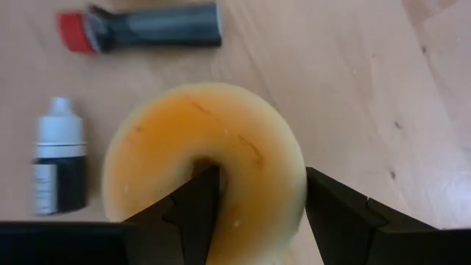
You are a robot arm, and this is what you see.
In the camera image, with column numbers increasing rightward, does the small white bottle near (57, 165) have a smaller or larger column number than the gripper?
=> Smaller.
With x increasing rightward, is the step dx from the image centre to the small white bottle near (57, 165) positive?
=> No.
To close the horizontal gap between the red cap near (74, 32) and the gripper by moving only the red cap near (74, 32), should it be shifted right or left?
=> Right.
